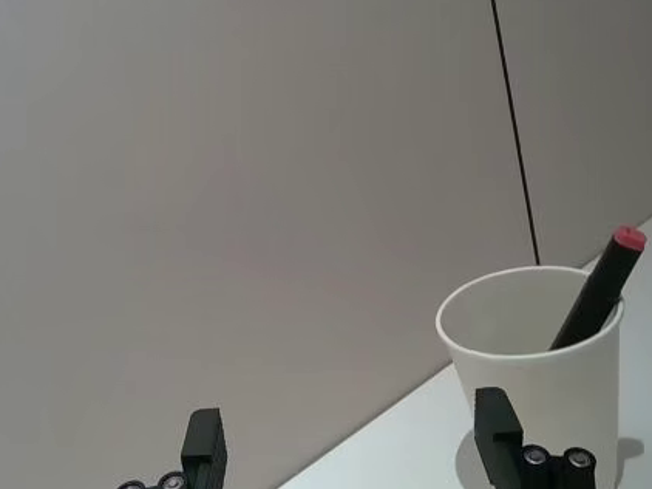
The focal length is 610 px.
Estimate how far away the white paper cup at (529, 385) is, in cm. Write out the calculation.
Real size ≈ 7.5 cm
Endpoints: (459, 382), (620, 390)
Apparent size = sqrt((620 - 459)^2 + (390 - 382)^2) = 161 px
Depth = focal length * real size / apparent size = 610 * 7.5 / 161 = 28.4 cm
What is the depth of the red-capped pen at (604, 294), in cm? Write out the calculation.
Real size ≈ 1.7 cm
Endpoints: (584, 283), (619, 302)
Apparent size = sqrt((619 - 584)^2 + (302 - 283)^2) = 40 px
Depth = focal length * real size / apparent size = 610 * 1.7 / 40 = 25.9 cm
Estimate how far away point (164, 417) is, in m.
0.34
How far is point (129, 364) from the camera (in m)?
0.33
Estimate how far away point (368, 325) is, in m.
0.42
